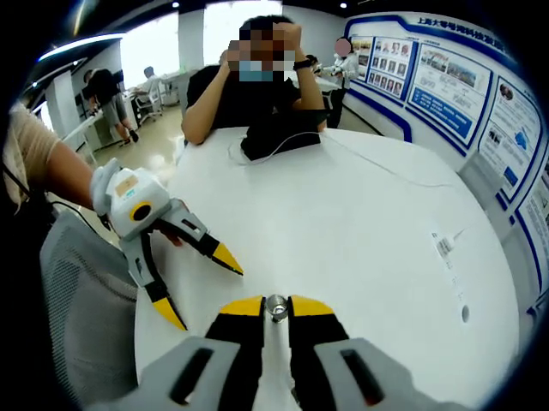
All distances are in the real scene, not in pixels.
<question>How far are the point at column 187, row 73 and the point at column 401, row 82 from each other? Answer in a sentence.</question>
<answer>The estimated distance from the point at column 401, row 82 to the point at column 187, row 73 is 406.2cm.</answer>
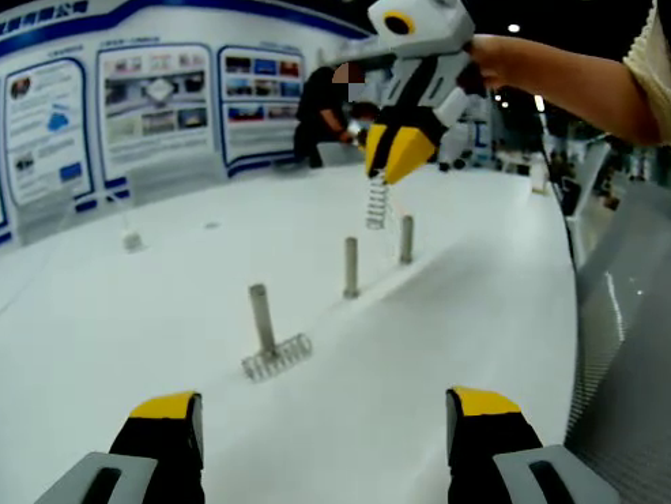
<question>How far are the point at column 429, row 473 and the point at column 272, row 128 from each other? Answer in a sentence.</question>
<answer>The estimated distance from the point at column 272, row 128 to the point at column 429, row 473 is 273.0cm.</answer>
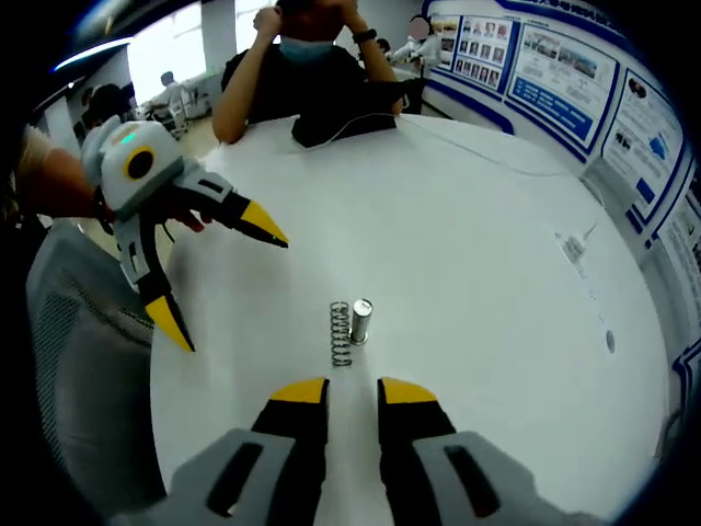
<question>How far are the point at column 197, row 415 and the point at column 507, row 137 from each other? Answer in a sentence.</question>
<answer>The estimated distance from the point at column 507, row 137 to the point at column 197, row 415 is 97.5cm.</answer>
